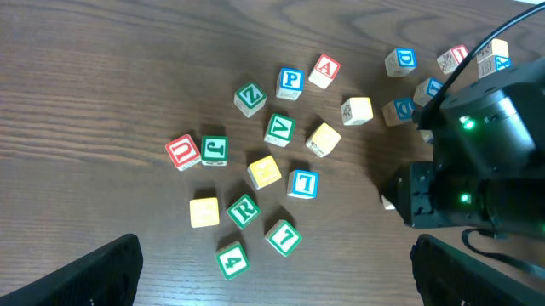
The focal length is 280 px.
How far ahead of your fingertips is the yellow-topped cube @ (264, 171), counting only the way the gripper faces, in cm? It's 22 cm.
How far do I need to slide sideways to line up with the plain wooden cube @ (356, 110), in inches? Probably 4 in to the right.
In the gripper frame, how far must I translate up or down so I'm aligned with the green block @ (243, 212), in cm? The TCP, moving up or down in the tool frame to center on the green block @ (243, 212), needs to go 13 cm down.
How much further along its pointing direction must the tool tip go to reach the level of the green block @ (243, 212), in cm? That'd be 18 cm.
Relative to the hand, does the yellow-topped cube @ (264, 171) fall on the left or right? Should be left.
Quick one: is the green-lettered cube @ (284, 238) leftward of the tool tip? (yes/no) No.
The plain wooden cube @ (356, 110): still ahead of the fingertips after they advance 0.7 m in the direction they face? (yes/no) No.
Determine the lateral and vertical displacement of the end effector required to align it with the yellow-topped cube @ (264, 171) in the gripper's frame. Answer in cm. To line the gripper up with the yellow-topped cube @ (264, 171) in its own frame, it should move 1 cm to the left and 9 cm down.
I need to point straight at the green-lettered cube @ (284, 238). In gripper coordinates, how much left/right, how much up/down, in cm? Go 1 cm to the right and 16 cm down.
